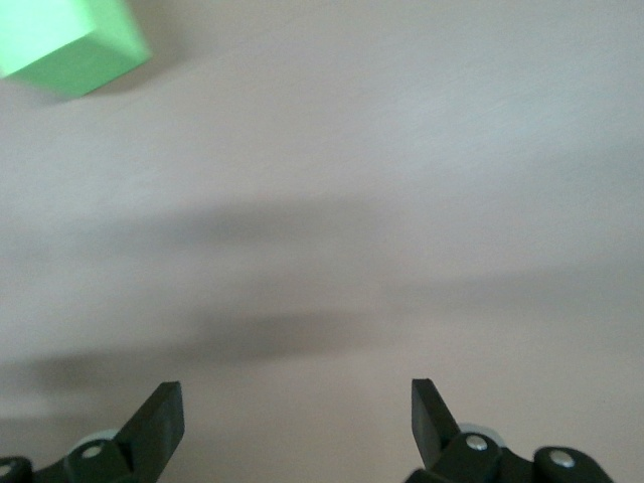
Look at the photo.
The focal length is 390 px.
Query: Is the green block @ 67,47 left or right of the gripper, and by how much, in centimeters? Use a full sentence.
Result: The horizontal offset in the image from the tool tip to the green block @ 67,47 is 13.2 cm to the left.
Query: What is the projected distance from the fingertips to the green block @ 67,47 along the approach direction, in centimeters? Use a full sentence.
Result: Looking down the gripper's axis, the fingertips are behind the green block @ 67,47 by 7.3 cm.
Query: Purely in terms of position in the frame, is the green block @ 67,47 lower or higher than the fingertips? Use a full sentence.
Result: The green block @ 67,47 is higher in the frame.
